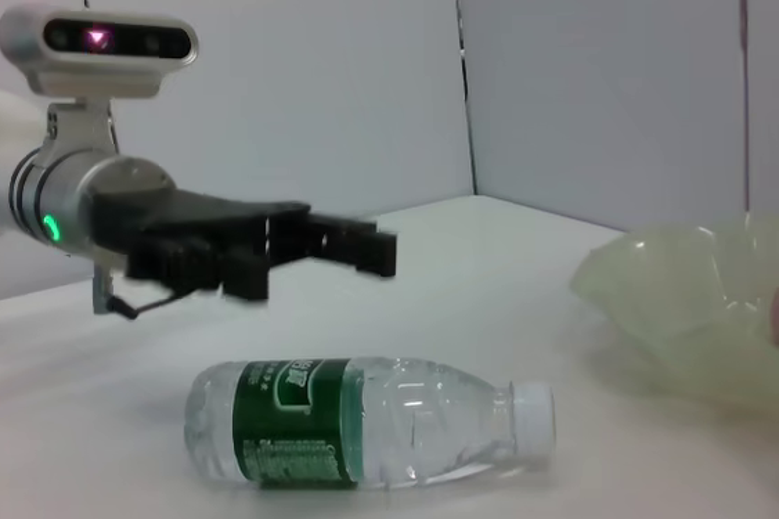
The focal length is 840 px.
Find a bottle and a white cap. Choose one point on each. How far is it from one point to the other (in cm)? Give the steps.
Bottle: pixel (381, 422), depth ≈ 38.7 cm
White cap: pixel (534, 402), depth ≈ 38.8 cm
Gap in the image plane ≈ 7.1 cm
Depth gap = 38.8 - 38.7 = 0.1 cm
Distance = √(gap in the image plane² + depth gap²) = √(7.1² + 0.1²) = 7.1 cm
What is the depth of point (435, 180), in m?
0.985
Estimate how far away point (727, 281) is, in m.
0.557
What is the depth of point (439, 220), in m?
0.900
